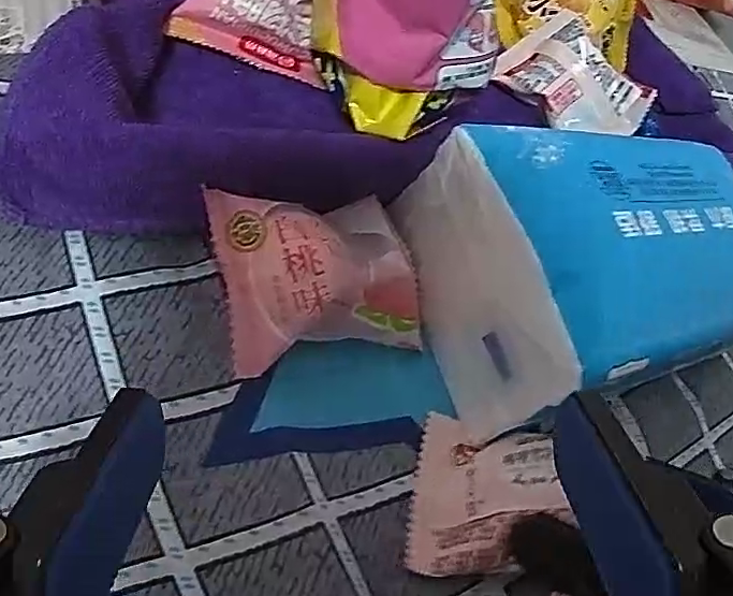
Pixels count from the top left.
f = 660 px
Q1. What distance is pixel (365, 290) from the camera at?
A1. 0.193 metres

Q2. Distance of pixel (87, 132) from camera < 0.07 metres?
A2. no

Q3. Is pixel (684, 336) less than 0.14 metres from the camera?
A3. no

Q4. Which lies at the greater depth: pixel (34, 14) or pixel (332, 422)?
A4. pixel (34, 14)

Q5. Estimate the camera's range to pixel (539, 306).
A5. 0.172 metres

Q6. What is the distance between the camera and pixel (25, 308)?
A6. 0.163 metres

